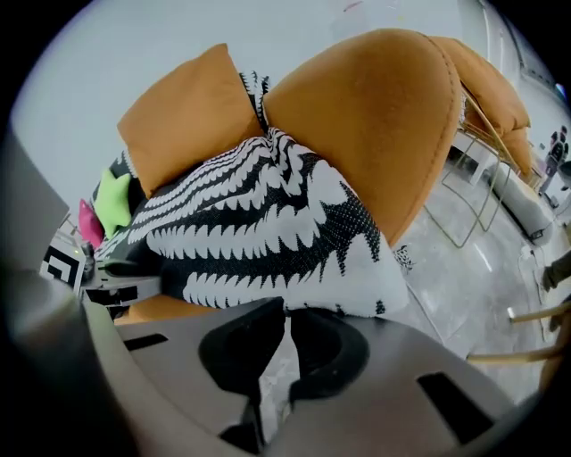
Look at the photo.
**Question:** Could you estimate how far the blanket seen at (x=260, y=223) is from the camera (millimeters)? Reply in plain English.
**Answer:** Measured from the camera, the blanket seen at (x=260, y=223) is 142 mm away.

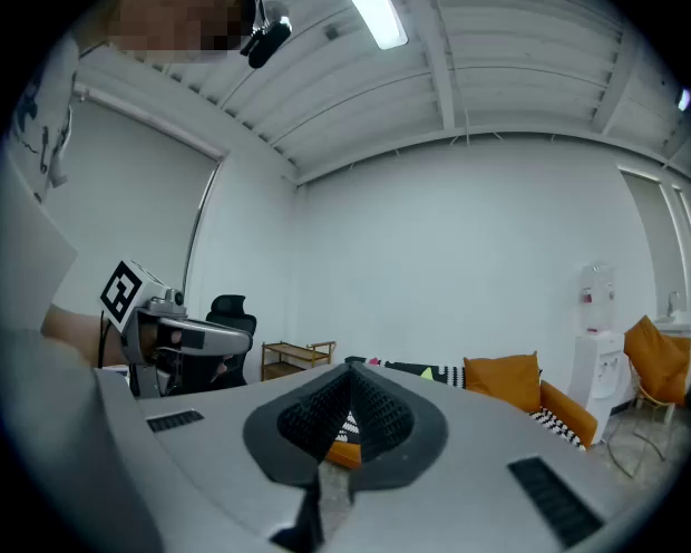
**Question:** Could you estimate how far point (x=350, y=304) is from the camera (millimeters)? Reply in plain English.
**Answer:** Measured from the camera, point (x=350, y=304) is 1547 mm away.

